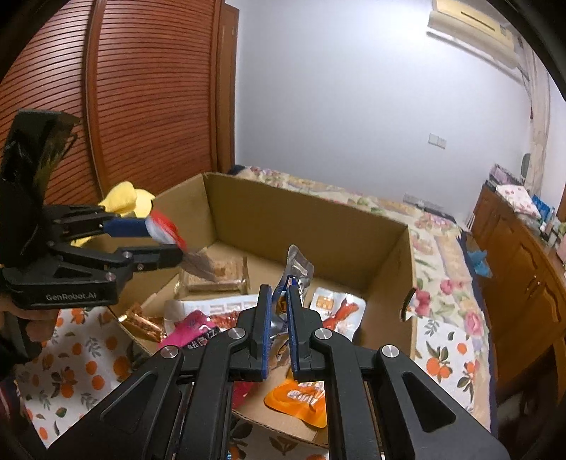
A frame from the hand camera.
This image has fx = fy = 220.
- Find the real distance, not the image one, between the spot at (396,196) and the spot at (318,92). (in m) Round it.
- 1.2 m
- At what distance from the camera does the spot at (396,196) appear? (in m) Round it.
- 1.8 m
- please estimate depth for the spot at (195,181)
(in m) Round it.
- 0.3 m
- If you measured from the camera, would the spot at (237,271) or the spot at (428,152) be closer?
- the spot at (237,271)
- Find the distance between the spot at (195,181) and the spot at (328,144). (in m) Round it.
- 1.8 m
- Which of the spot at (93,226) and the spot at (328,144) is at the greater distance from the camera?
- the spot at (328,144)
